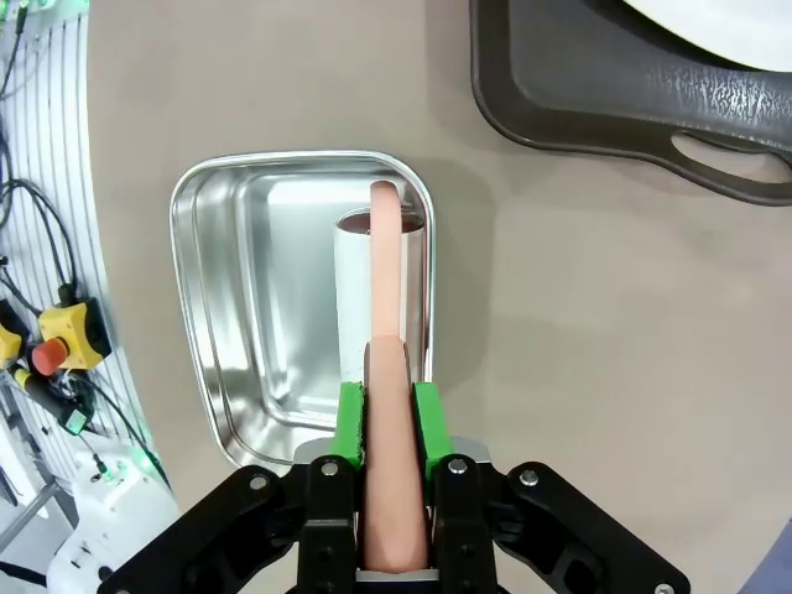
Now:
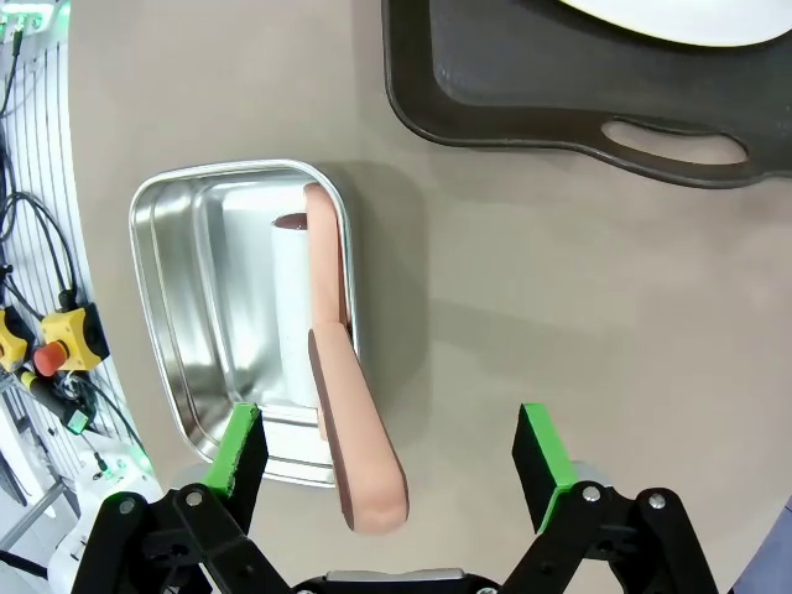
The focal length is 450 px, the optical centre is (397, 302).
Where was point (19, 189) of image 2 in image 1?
[16, 177]
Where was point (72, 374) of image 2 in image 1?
[70, 372]
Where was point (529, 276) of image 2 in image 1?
[592, 283]
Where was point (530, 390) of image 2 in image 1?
[583, 396]
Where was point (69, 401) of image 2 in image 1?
[67, 400]
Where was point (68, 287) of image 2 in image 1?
[68, 281]
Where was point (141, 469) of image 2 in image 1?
[142, 471]
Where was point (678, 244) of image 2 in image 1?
[729, 256]
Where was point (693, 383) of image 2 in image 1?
[731, 388]
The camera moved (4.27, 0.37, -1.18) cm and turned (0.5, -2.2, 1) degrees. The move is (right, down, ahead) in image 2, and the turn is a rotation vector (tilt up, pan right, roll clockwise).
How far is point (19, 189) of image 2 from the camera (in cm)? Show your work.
Same point in image 1: (16, 177)
Lens distortion: too large to triangulate
Depth ≈ 47.0 cm
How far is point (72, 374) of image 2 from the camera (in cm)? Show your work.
Same point in image 1: (70, 372)
Lens distortion: too large to triangulate
Depth ≈ 53.4 cm
